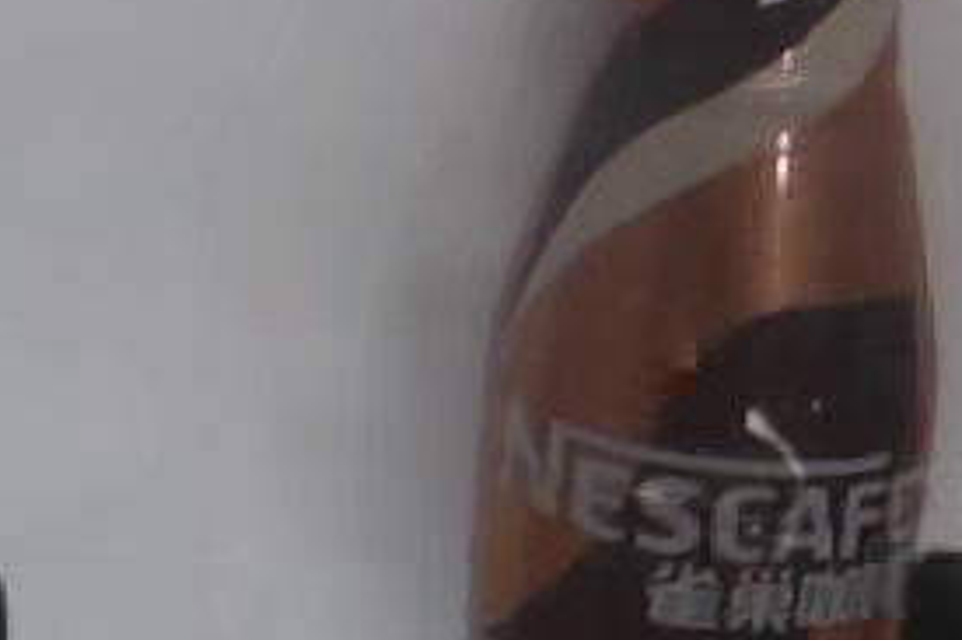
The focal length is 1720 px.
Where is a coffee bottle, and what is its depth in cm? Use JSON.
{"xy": [708, 407], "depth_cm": 20.2}
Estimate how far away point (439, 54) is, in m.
0.246
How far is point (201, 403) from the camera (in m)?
0.261
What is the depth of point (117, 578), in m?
0.269
